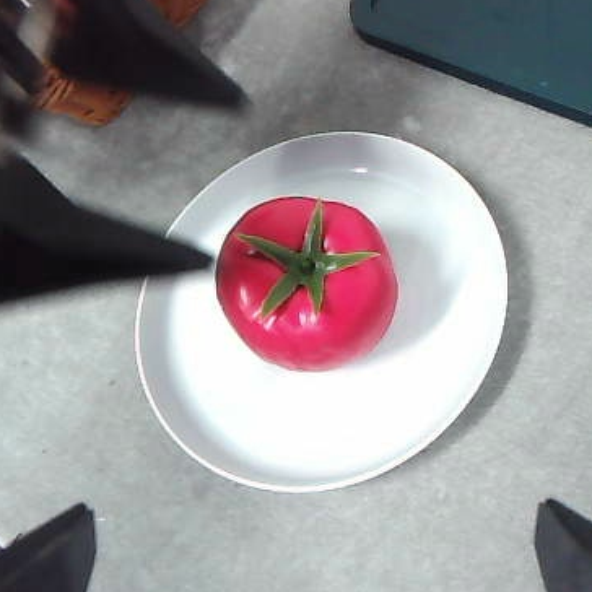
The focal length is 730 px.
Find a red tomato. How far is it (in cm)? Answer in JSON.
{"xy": [304, 269], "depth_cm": 30.2}
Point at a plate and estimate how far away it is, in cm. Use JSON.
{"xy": [275, 428], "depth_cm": 35.1}
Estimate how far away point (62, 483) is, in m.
0.381
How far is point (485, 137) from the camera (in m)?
0.373
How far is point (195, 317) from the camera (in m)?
0.384
